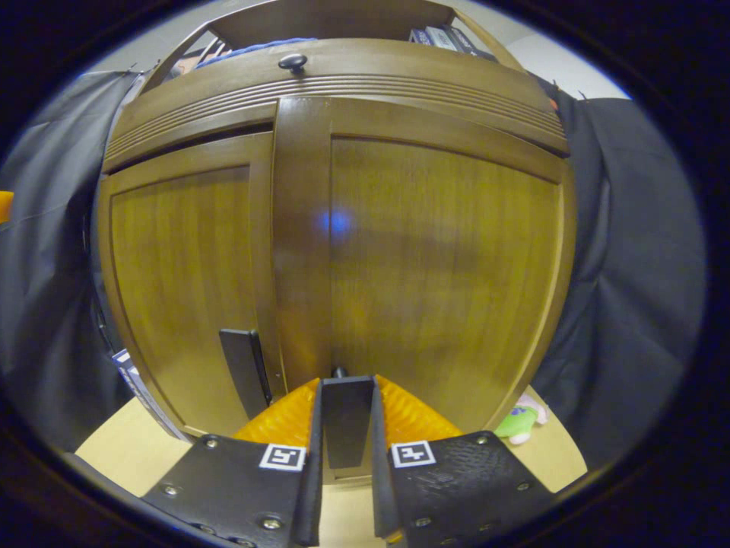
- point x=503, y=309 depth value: 157 mm
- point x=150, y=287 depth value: 136 mm
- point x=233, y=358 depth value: 138 mm
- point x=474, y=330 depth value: 159 mm
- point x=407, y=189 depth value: 122 mm
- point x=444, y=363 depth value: 165 mm
